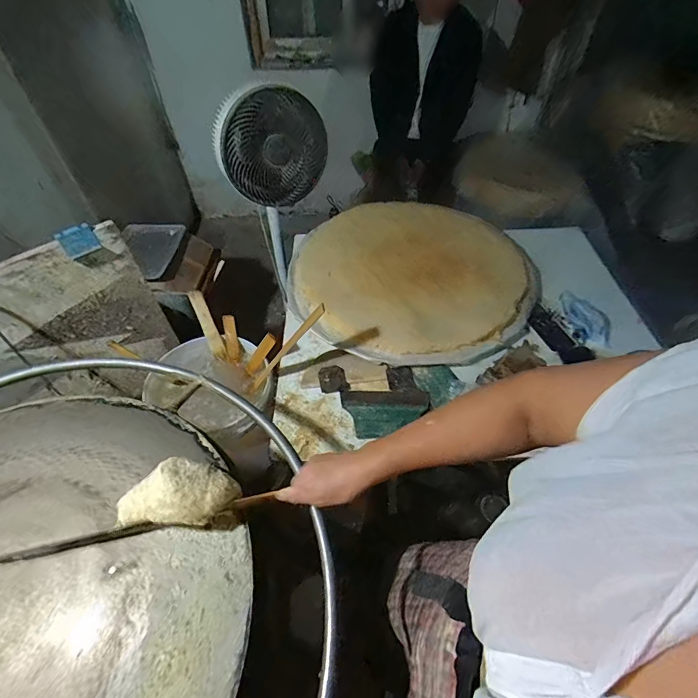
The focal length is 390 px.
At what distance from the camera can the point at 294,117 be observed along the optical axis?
1008 millimetres

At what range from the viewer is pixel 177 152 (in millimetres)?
2328

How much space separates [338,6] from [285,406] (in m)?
2.379

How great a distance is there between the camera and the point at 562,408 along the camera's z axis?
1.285 feet

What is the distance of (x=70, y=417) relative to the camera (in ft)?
2.080

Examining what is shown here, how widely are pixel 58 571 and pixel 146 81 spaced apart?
2.445 metres

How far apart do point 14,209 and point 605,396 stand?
1.565 metres

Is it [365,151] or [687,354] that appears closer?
[687,354]

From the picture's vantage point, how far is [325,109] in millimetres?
2274

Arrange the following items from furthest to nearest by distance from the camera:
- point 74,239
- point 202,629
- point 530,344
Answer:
1. point 530,344
2. point 74,239
3. point 202,629

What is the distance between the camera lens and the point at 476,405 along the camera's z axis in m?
0.437

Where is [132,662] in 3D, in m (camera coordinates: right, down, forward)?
(-0.240, 0.347, 0.428)

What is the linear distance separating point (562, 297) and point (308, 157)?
784mm

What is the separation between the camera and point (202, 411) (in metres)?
0.909

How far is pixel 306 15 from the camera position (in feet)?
6.653

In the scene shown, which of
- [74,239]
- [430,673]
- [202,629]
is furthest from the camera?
[74,239]

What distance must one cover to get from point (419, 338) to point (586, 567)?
2.326 feet

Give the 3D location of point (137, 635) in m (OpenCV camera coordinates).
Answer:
(-0.242, 0.329, 0.444)

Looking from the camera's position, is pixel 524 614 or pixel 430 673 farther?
pixel 430 673

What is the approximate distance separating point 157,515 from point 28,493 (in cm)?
23.6

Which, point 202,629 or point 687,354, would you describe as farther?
point 202,629

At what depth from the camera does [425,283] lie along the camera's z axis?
1085mm

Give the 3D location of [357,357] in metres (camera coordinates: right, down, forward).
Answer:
(0.021, 0.021, 0.935)
